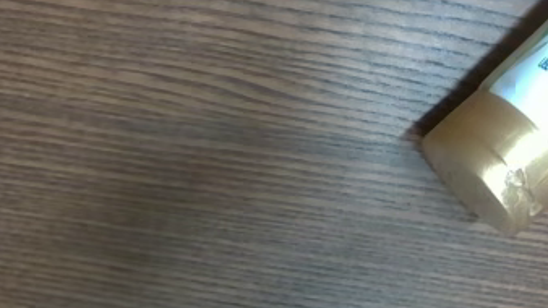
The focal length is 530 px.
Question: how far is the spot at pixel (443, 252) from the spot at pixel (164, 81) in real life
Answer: 136 mm

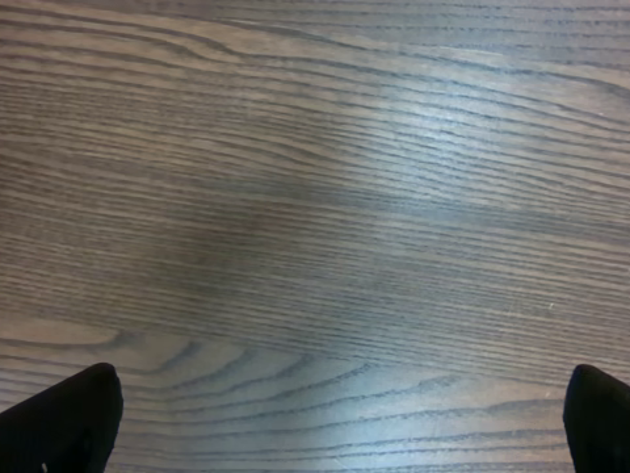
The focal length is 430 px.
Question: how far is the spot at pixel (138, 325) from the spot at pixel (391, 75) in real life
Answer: 187 mm

